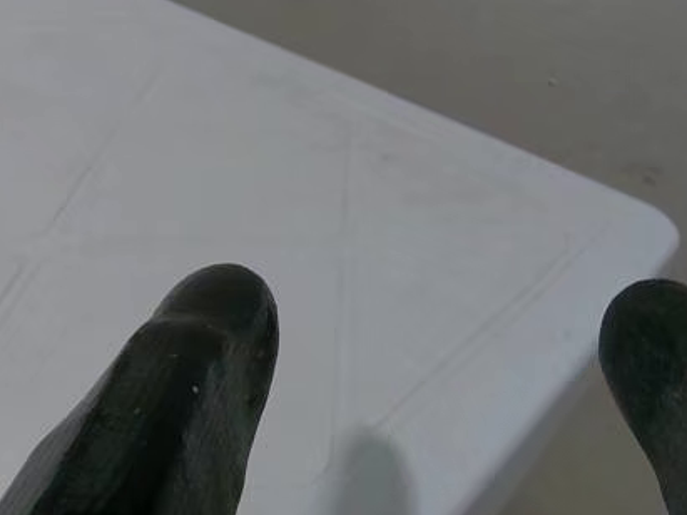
camera-to-pixel x=326, y=291 distance:
0.254 meters
pixel x=271, y=328 vs pixel x=132, y=273 farther:
pixel x=132, y=273
pixel x=224, y=393 z distance from camera:
0.079 meters
